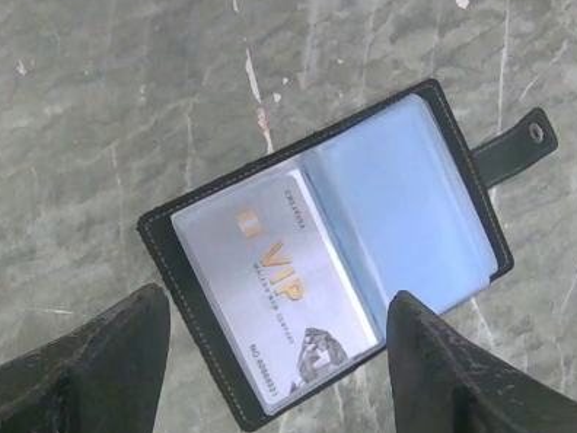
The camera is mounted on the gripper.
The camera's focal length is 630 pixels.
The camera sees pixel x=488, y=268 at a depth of 30.6 cm.
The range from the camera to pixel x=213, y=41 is 27.6 cm.
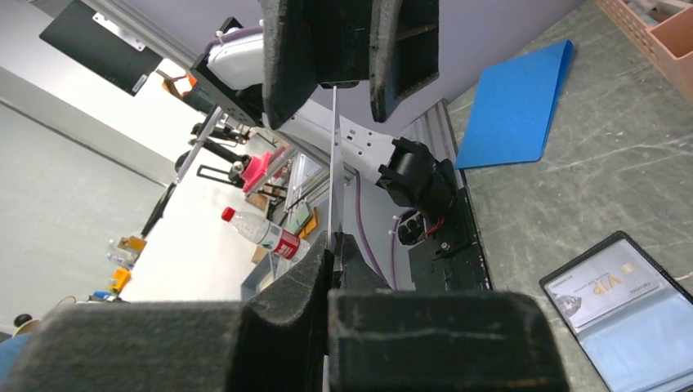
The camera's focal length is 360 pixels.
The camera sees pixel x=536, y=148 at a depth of 52.3 cm.
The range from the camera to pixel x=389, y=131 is 86.5 cm.
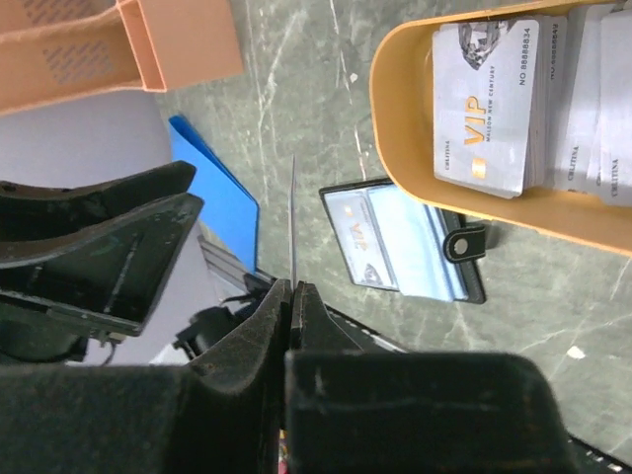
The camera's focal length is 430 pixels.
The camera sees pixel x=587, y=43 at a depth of 18.7 cm.
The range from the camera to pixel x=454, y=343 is 35.8 cm.
